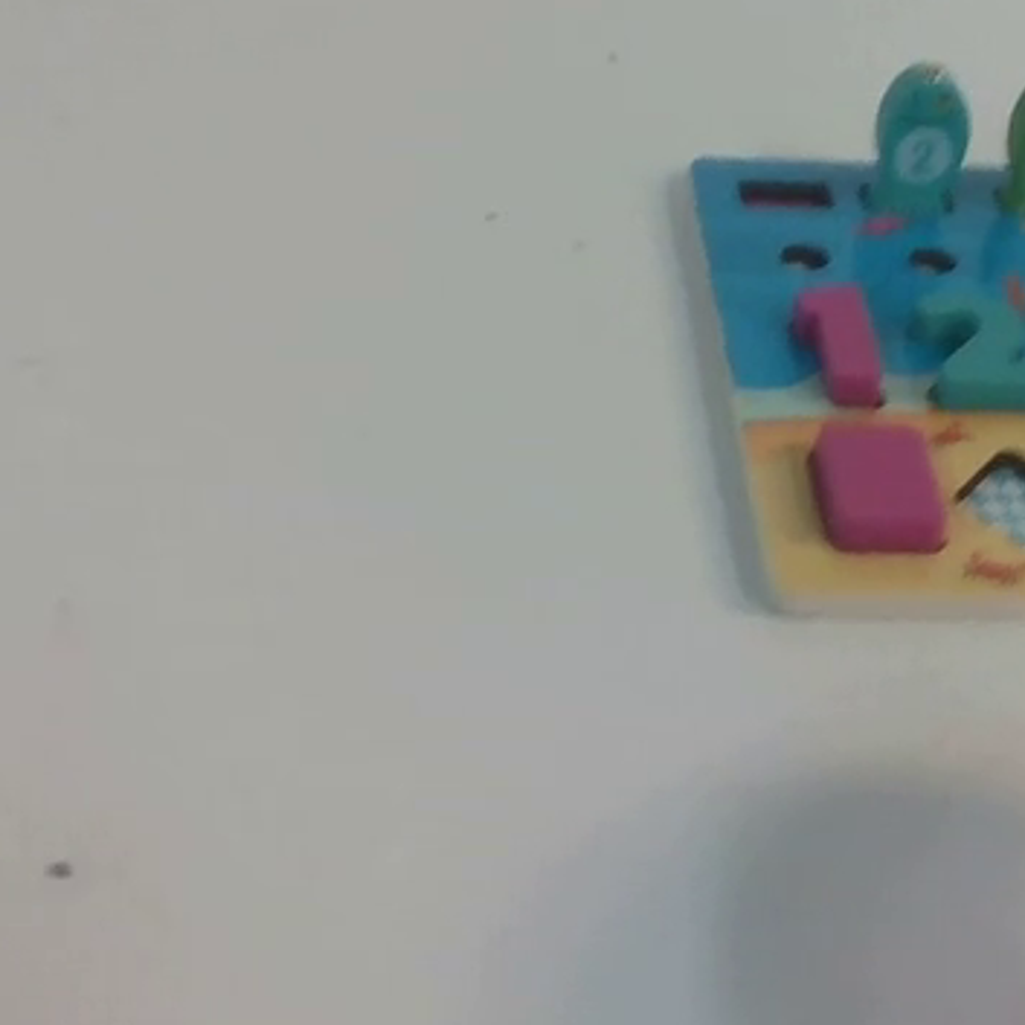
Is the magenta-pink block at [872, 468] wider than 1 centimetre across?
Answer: yes
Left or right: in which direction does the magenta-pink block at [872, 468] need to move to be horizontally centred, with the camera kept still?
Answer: left
